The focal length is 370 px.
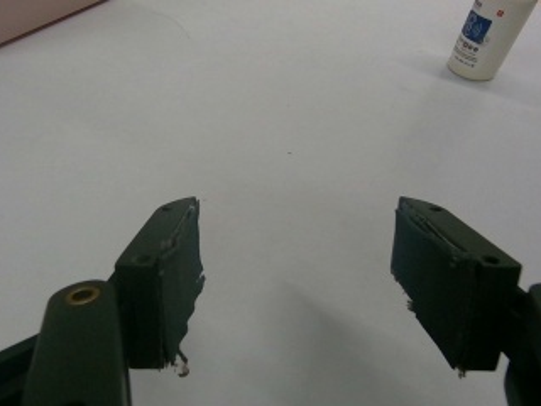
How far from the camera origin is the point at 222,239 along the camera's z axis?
0.15 meters

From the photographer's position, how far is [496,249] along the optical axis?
0.07 m

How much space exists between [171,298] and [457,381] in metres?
0.10

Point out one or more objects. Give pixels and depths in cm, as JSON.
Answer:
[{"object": "small bottle", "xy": [489, 38], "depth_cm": 21.7}]

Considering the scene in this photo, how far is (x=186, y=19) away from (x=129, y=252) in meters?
0.26

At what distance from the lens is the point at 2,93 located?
0.21m

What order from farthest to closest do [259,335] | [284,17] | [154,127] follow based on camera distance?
[284,17] > [154,127] > [259,335]

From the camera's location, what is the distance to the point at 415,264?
0.09m

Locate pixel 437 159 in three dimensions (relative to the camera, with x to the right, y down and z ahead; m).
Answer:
(0.085, -0.022, 0.189)

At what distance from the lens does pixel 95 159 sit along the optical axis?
17.7 centimetres

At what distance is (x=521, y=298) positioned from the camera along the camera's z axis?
0.07m

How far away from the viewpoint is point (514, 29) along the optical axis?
214mm

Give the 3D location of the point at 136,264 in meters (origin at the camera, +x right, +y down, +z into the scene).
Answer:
(-0.024, 0.011, 0.066)

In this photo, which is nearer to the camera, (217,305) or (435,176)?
(217,305)

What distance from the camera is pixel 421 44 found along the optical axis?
0.27m

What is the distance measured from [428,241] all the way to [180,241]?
0.180 ft

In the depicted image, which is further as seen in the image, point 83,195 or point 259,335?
point 83,195

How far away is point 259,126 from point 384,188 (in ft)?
0.24
